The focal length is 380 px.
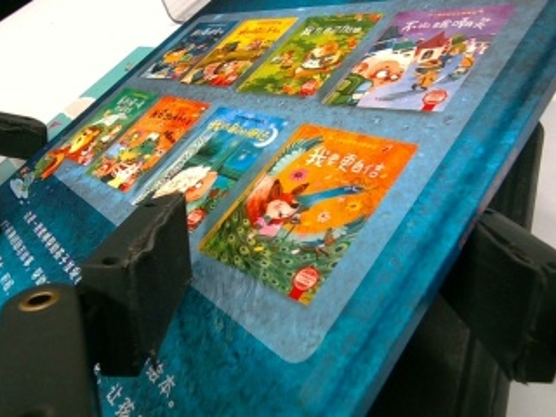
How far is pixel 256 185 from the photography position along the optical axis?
104 mm

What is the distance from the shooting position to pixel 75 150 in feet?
0.61

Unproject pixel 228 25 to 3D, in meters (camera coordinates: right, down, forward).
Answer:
(-0.027, -0.100, 0.206)

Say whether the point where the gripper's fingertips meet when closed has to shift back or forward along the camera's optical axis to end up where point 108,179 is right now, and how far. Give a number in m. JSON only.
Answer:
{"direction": "forward", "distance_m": 0.043}

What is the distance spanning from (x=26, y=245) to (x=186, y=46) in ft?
0.43

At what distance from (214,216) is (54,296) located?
4.7cm

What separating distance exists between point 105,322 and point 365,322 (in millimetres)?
47

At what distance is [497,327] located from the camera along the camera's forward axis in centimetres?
7.3

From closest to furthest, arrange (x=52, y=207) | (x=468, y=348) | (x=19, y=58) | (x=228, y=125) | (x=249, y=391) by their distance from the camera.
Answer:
(x=249, y=391) < (x=468, y=348) < (x=228, y=125) < (x=52, y=207) < (x=19, y=58)

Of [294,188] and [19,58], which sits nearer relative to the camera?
[294,188]

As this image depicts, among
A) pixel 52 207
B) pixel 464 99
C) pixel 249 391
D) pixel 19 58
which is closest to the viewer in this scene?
pixel 249 391

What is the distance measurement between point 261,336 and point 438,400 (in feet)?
0.21

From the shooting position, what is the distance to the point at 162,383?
0.08 meters

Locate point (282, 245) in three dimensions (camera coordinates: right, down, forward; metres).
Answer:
(0.001, 0.009, 0.088)

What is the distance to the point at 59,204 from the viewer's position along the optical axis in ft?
0.53

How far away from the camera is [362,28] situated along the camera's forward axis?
0.14 metres

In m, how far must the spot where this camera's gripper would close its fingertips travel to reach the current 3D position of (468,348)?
0.06

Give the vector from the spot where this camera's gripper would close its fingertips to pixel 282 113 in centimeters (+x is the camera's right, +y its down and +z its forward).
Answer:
(-0.9, -3.8, 1.4)

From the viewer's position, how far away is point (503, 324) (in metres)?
0.07

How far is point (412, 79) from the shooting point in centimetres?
10.4

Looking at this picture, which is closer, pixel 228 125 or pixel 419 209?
pixel 419 209

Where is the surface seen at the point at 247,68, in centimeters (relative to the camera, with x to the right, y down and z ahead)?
(-1.3, -6.2, 16.7)

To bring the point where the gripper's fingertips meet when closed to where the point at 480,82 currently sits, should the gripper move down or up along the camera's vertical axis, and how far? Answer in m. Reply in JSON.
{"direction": "up", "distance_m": 0.038}

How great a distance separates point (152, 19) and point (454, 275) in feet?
1.25

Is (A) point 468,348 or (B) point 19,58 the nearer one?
(A) point 468,348

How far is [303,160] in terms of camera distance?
10.1cm

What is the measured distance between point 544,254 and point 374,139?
4.5cm
